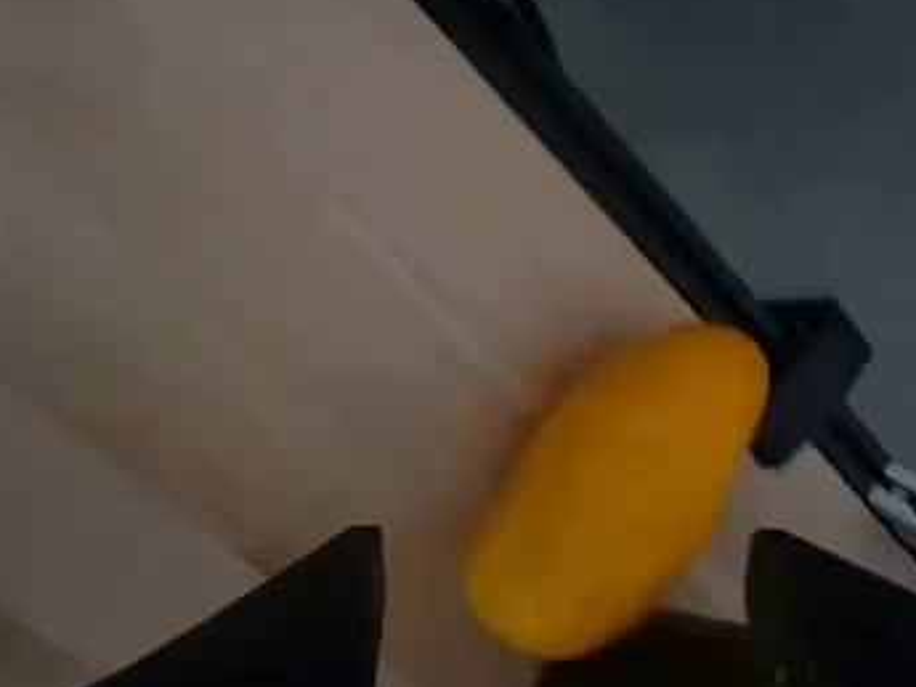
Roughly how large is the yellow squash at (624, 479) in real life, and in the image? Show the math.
Actual span ≈ 11.0 cm
Endpoints: (514, 646), (726, 328)
Span in pixels = √((726 − 514)² + (646 − 328)²) = 382 px
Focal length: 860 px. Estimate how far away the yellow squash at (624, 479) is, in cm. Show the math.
Distance = focal length × actual span ÷ span in pixels = 860 × 11.0 ÷ 382 = 24.8 cm
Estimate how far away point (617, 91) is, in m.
0.267
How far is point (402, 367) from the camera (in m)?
0.250
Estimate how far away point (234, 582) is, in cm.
23.6
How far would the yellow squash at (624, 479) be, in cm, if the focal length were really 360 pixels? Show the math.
Distance = focal length × actual span ÷ span in pixels = 360 × 11.0 ÷ 382 = 10.4 cm
